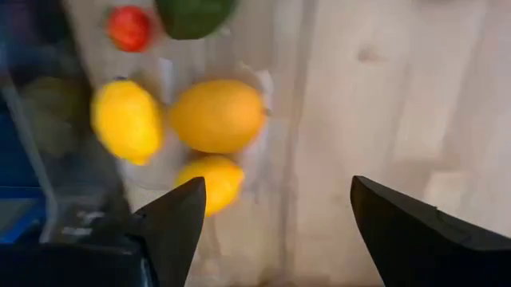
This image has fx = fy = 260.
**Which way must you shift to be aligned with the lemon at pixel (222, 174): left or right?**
Hmm, left.

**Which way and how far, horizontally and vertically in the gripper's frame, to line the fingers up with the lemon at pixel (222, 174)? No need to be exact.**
Shift 0.04 metres left and 0.04 metres down.

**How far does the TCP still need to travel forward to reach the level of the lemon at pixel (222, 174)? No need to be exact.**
It's 0.10 metres.

